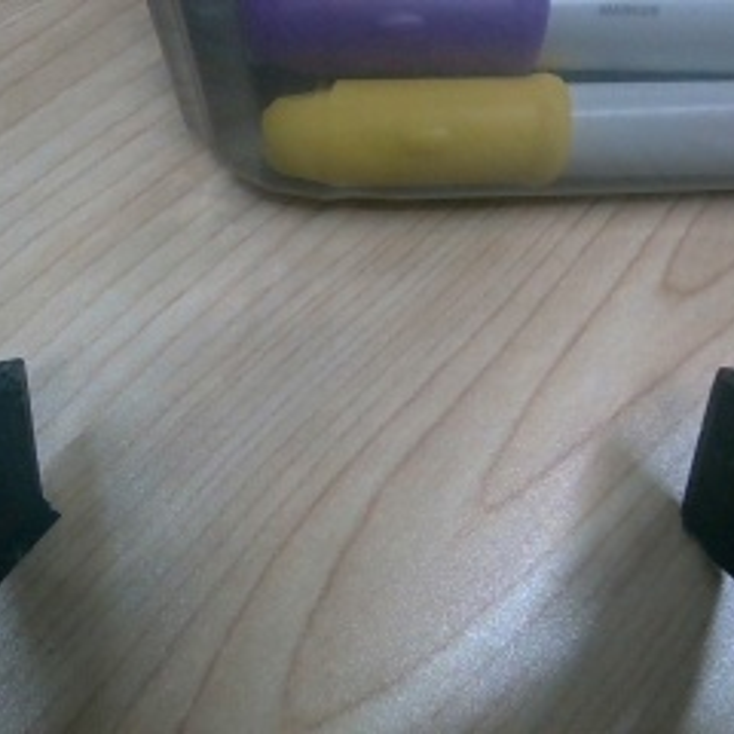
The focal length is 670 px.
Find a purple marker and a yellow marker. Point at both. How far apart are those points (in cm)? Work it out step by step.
Purple marker: at (316, 38), depth: about 9.3 cm
Yellow marker: at (414, 129), depth: about 10.3 cm
Gap across the image: about 1.8 cm
Depth gap = 10.3 - 9.3 = 1.0 cm
Distance = sqrt(gap across the image^2 + depth gap^2) = sqrt(1.8^2 + 1.0^2) = 2.1 cm
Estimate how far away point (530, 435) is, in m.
0.103
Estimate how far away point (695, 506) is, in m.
0.091
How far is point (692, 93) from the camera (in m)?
0.102
